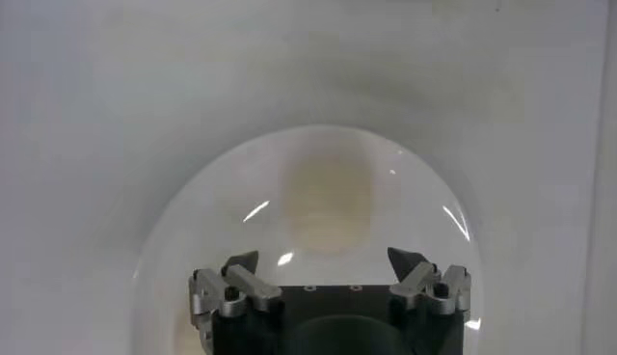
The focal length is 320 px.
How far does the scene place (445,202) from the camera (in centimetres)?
31.3

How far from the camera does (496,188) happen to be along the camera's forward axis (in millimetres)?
341

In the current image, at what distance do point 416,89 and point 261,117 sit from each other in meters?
0.157

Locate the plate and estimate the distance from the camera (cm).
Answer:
(194, 222), 26.8 cm

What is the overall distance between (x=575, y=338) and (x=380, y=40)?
0.414 m

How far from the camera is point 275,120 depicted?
0.287 meters

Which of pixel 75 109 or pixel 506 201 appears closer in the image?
pixel 75 109

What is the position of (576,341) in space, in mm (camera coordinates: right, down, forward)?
(318, 190, 377)

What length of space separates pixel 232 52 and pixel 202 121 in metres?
0.066

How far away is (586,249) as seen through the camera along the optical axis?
1.230ft

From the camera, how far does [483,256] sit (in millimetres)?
337

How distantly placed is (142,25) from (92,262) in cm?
20.0

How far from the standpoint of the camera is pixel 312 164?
0.288 metres

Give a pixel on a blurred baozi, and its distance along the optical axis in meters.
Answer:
[326, 199], 0.294 meters

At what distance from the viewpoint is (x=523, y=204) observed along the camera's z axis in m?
0.350

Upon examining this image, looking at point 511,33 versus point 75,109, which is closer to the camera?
point 75,109

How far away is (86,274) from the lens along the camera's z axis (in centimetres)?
25.6

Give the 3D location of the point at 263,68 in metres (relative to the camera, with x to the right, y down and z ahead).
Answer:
(-0.042, -0.103, 0.283)

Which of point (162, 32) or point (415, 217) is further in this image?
point (415, 217)
